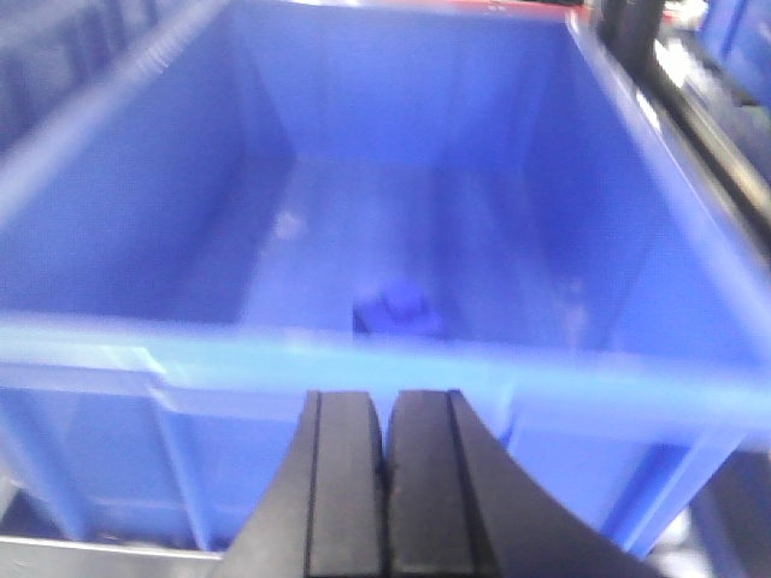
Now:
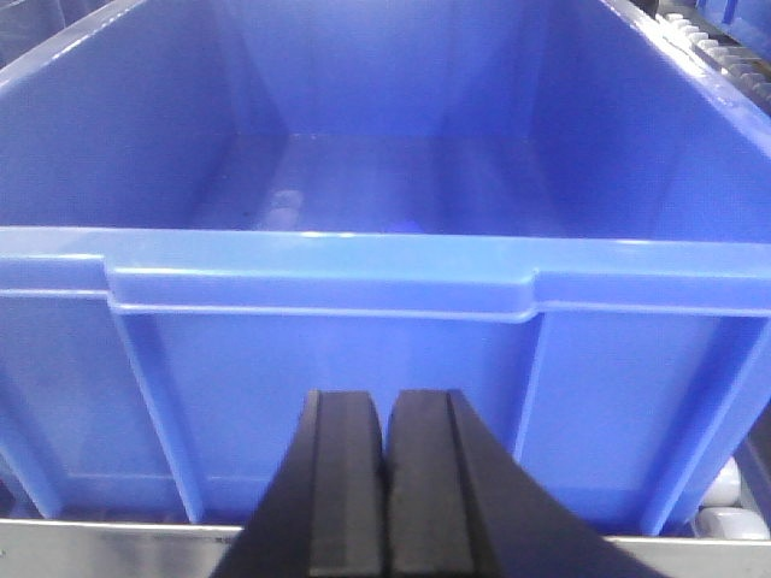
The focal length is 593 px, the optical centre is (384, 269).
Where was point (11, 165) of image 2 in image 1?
[52, 220]
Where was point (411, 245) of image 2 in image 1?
[408, 353]
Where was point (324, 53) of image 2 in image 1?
[334, 84]
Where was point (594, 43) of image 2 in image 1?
[586, 109]
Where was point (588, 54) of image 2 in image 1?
[580, 117]
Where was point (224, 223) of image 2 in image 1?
[232, 247]
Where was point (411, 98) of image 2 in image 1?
[414, 130]
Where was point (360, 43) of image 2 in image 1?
[369, 78]
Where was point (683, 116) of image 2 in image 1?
[655, 209]
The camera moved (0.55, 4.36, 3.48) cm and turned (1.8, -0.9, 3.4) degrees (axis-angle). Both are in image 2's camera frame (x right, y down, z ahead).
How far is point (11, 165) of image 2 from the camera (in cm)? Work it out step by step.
In image 1: (52, 220)
Lens distortion: small
Corrected for the turn = (52, 220) rotated by (-1.8, 0.9, -3.4) degrees = (63, 258)
Parallax in y = 258 - 165 = 93 px
Pixels from centre = 258 - 269 = -11 px
Depth = (focal length · move down - pixels from centre · move ahead) / parallax = (593 · 4.36 - (-11) · 3.48) / 93 = (2585.48 - (-38.28)) / 93 = 2623.76 / 93 = 28.2 cm
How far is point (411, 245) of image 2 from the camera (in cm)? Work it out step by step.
In image 1: (408, 353)
Lens distortion: small
Corrected for the turn = (408, 353) rotated by (-1.8, 0.9, -3.4) degrees = (423, 370)
Parallax in y = 370 - 245 = 125 px
Pixels from centre = 370 - 269 = 101 px
Depth = (focal length · move down - pixels from centre · move ahead) / parallax = (593 · 4.36 - 101 · 3.48) / 125 = (2585.48 - 351.48) / 125 = 2234 / 125 = 17.9 cm
